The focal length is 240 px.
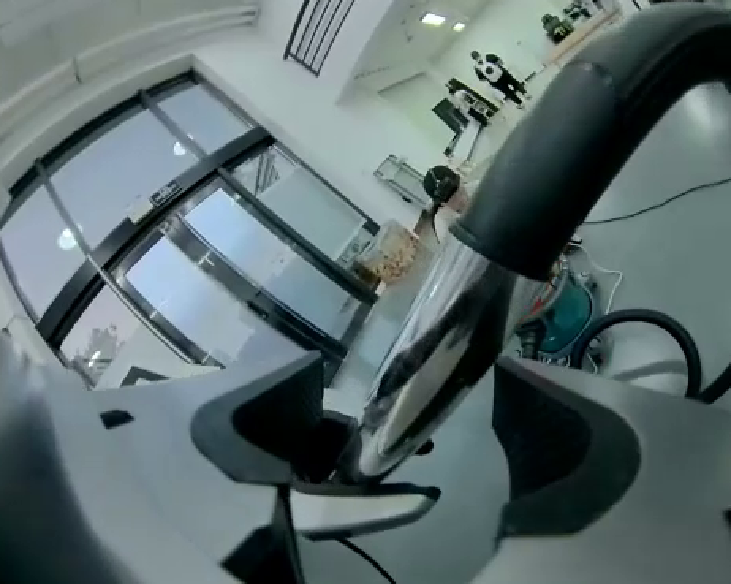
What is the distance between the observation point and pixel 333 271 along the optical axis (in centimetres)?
290.7

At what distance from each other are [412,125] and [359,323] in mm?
3875

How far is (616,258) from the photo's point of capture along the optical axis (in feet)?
2.201

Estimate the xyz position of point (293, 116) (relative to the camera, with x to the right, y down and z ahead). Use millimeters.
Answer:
(-1096, -2382, 2762)

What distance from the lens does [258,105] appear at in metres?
2.545

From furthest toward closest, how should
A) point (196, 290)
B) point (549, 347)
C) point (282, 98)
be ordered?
1. point (282, 98)
2. point (196, 290)
3. point (549, 347)

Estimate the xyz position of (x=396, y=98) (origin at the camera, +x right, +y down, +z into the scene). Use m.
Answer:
(0.560, -4.164, 4.113)

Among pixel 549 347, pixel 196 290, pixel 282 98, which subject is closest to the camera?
pixel 549 347

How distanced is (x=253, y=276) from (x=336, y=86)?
306.7 cm

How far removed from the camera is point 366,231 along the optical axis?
3.322 metres

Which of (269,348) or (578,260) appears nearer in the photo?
(578,260)

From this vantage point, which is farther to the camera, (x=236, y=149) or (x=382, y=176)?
(x=382, y=176)

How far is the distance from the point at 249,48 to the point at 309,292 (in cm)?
410.9

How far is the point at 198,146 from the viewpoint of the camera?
7.783 ft

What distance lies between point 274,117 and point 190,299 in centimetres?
246.4

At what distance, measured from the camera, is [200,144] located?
2.433 meters

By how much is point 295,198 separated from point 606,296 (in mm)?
3184

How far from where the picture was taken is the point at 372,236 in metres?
3.360

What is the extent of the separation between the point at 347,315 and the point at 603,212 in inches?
103.03

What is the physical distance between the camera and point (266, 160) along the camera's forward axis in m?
2.831

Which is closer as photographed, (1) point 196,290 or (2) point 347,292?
(1) point 196,290

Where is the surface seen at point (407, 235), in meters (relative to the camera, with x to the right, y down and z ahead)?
(0.527, -0.720, 2.947)

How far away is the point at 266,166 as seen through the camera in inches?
111.11
